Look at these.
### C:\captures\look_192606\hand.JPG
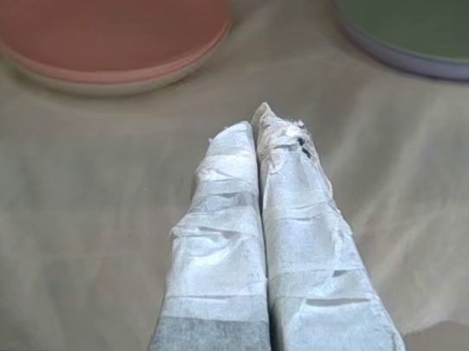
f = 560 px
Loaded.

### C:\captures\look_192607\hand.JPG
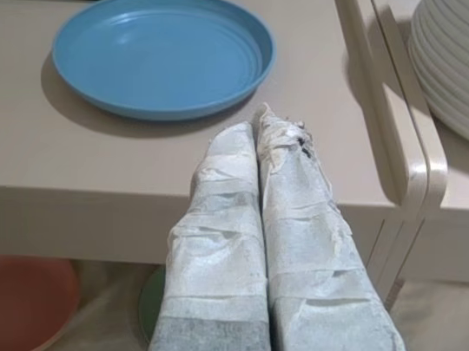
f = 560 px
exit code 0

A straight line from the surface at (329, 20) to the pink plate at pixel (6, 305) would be 22.9 inches long.
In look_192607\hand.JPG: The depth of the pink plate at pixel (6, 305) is 30.8 inches.
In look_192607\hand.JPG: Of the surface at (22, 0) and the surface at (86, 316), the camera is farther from the surface at (86, 316).
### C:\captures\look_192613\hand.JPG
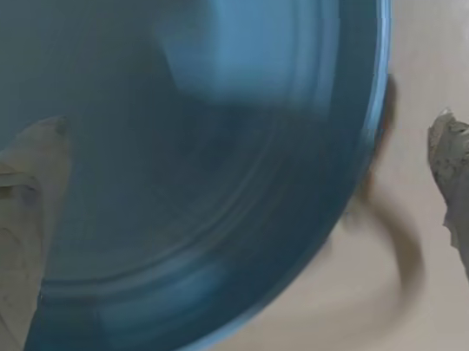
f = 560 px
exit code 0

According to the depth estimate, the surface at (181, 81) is 6.6 inches from the camera.
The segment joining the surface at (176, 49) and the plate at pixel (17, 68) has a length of 2.1 inches.
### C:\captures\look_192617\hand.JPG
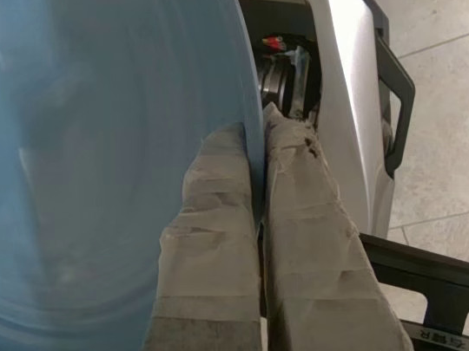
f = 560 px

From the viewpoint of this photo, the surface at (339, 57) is 32.8 inches away.
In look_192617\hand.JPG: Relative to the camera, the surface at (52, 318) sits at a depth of 7.8 inches.
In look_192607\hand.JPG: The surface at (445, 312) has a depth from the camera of 26.8 inches.
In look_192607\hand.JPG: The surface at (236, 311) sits 3.4 inches from the camera.
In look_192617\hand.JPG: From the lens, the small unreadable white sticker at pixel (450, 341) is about 9.6 inches away.
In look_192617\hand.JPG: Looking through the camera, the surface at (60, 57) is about 6.8 inches away.
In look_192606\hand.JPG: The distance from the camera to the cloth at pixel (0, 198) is 15.9 inches.
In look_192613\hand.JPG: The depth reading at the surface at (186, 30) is 6.4 inches.
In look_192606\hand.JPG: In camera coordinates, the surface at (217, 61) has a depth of 17.3 inches.
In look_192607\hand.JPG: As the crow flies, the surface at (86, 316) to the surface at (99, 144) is 16.9 inches.
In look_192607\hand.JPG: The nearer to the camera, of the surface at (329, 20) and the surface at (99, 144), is the surface at (99, 144).
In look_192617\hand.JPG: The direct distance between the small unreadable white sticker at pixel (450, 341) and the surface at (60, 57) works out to 7.7 inches.
